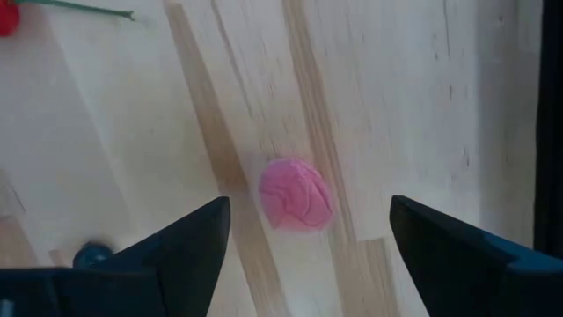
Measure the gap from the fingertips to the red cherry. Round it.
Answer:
13 cm.
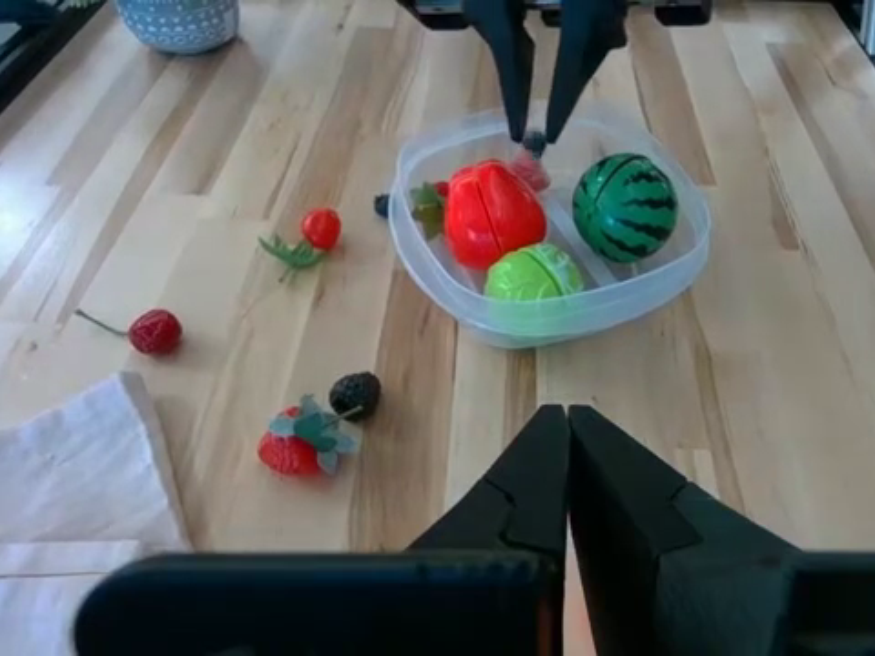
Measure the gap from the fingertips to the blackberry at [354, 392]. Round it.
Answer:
21 cm.
